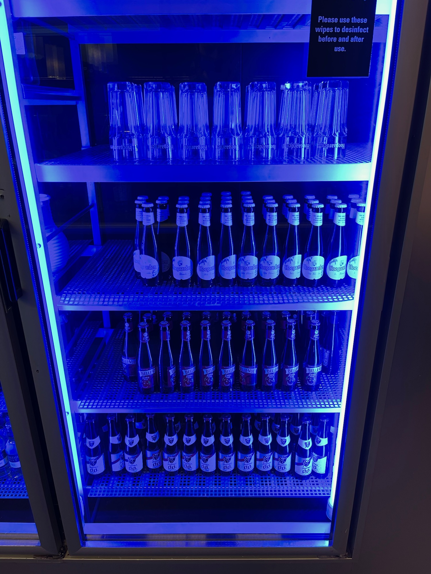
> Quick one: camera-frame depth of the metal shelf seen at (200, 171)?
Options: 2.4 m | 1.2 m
1.2 m
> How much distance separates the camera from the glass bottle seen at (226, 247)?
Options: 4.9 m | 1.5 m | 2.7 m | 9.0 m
1.5 m
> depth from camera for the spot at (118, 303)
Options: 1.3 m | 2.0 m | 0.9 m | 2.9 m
1.3 m
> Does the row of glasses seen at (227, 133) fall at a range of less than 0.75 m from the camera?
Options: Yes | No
No
